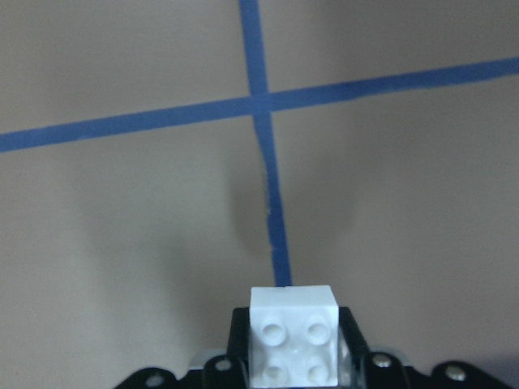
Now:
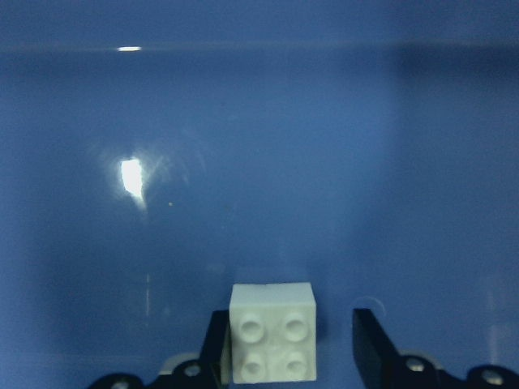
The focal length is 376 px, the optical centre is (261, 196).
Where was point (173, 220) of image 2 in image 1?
out of view
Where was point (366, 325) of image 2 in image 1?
on the gripper
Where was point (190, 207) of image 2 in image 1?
out of view
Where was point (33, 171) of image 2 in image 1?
out of view
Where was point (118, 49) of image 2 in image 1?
out of view
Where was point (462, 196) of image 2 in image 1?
out of view
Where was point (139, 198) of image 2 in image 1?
out of view
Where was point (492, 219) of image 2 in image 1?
out of view
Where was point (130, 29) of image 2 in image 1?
out of view
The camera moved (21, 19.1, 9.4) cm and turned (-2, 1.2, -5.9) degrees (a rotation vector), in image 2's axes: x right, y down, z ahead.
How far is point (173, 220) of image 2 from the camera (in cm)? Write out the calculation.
Match in image 1: out of view, so can't triangulate
Estimated depth: about 15.4 cm
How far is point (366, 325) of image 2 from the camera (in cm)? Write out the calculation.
Match in image 1: it moves with the camera, so can't triangulate
Estimated depth: about 13.8 cm
